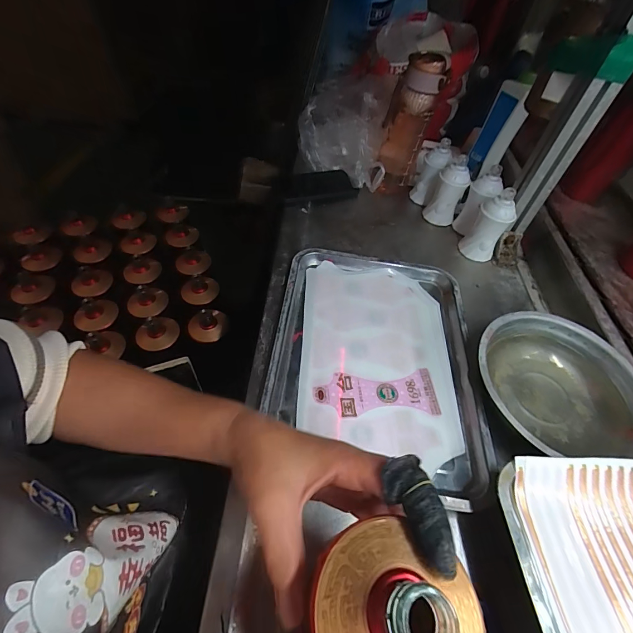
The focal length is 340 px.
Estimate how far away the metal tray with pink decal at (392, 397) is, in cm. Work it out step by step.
Endpoints: (449, 274), (449, 512)
True size ≈ 31.0 cm
Size in pixels = 512 − 274 = 238 px
Depth = focal length × true size / size in pixels = 340 × 31.0 / 238 = 44.3 cm
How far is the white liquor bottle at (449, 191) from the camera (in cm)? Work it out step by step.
Endpoints: (465, 155), (432, 225)
True size ≈ 14.0 cm
Size in pixels = √((465 − 432)² + (225 − 155)²) = 77 px
Depth = focal length × true size / size in pixels = 340 × 14.0 / 77 = 61.8 cm
